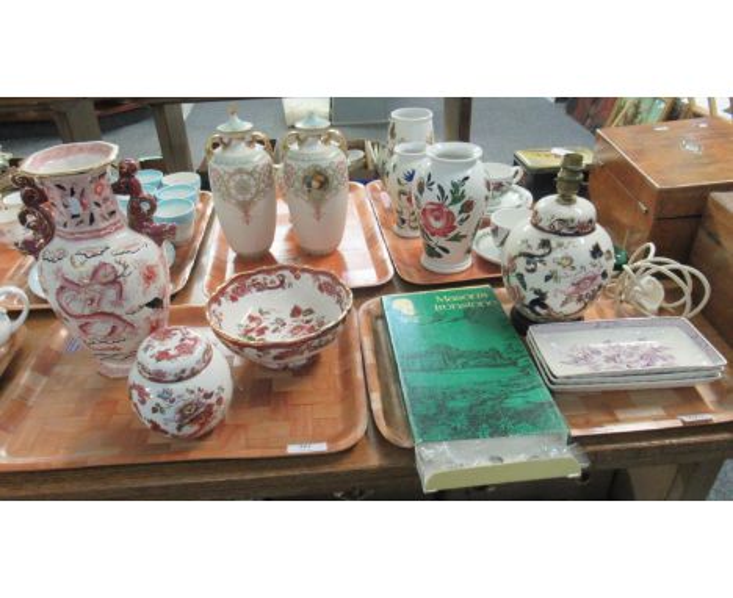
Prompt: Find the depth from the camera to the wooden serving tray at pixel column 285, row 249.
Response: ~56.5in

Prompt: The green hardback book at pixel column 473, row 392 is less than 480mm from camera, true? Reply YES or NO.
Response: NO

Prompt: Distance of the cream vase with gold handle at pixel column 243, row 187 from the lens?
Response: ~50.8in

